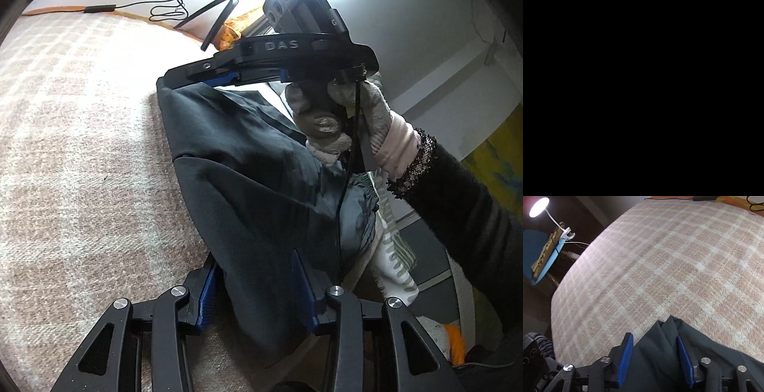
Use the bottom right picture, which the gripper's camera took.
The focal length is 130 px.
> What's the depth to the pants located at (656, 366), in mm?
121 millimeters.
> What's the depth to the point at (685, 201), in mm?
239 millimeters.
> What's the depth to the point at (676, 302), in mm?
149 millimeters.
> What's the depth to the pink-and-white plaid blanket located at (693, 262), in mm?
160 millimeters.
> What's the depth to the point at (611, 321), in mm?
188 millimeters.
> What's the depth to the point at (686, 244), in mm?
179 millimeters.
